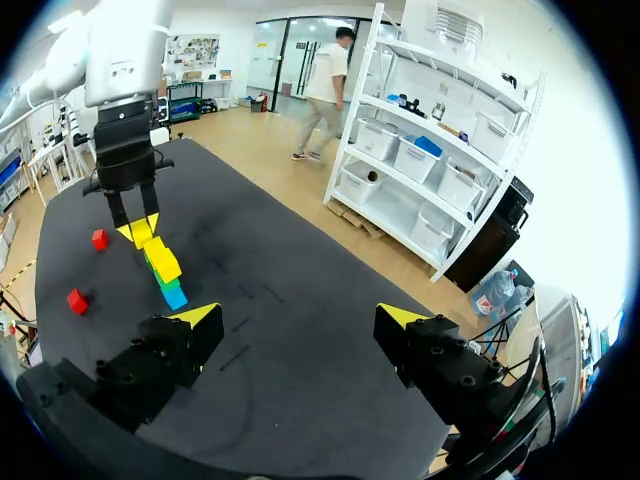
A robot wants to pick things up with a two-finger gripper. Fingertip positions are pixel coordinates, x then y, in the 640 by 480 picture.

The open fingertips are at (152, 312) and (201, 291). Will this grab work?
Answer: No

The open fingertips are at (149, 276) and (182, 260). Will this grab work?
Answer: Yes

